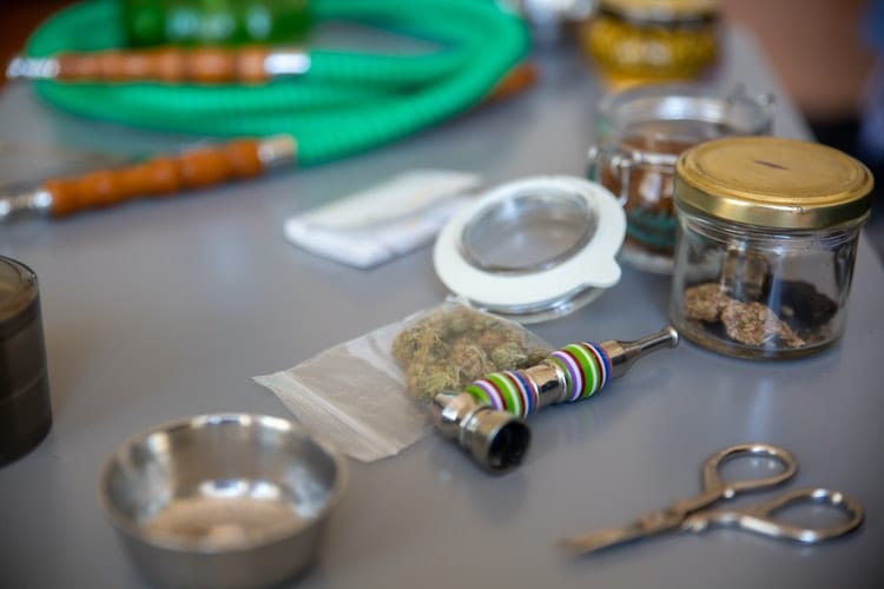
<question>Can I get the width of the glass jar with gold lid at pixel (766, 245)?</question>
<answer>8.0 cm</answer>
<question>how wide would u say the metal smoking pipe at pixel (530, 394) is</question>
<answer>2.7 cm</answer>
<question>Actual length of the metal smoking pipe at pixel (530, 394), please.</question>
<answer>8.4 cm</answer>
